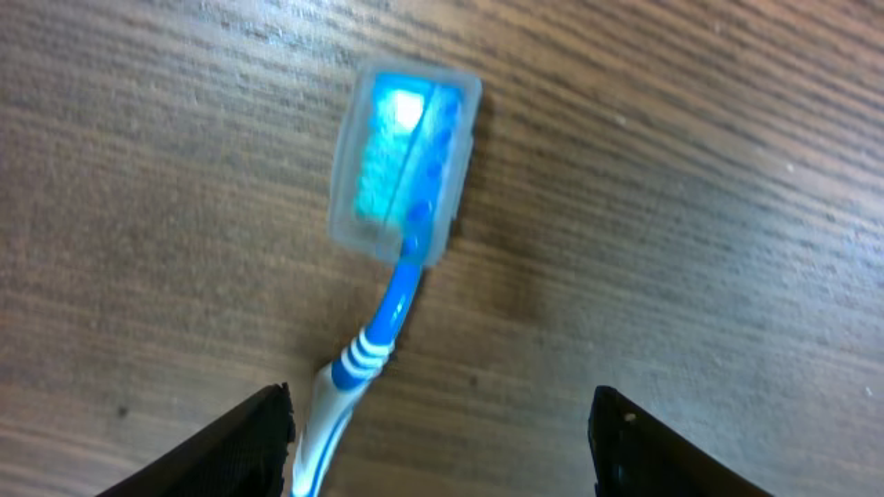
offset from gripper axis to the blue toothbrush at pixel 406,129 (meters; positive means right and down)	-0.01, -0.06
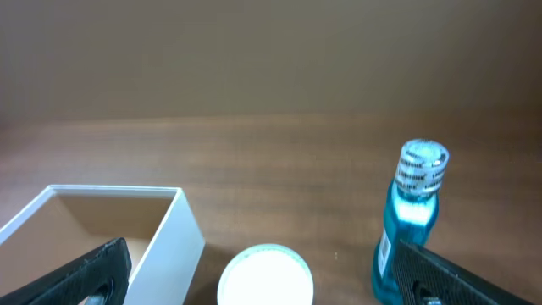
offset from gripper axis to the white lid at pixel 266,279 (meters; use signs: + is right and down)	+0.00, +0.12
